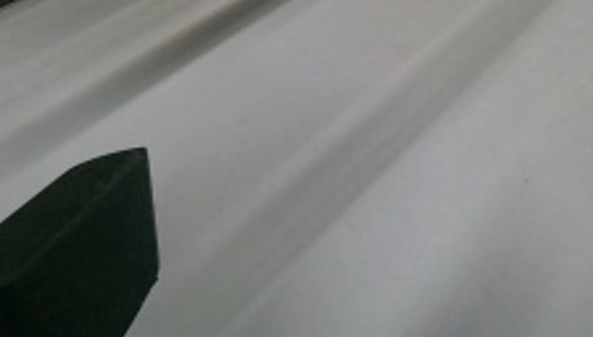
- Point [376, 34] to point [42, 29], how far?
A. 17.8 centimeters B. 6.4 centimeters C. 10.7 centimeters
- C
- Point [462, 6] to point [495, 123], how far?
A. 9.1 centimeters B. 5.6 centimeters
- B
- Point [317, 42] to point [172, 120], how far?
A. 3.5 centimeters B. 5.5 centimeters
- B
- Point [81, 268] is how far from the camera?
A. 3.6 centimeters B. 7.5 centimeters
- B
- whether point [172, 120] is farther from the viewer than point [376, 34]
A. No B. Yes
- A
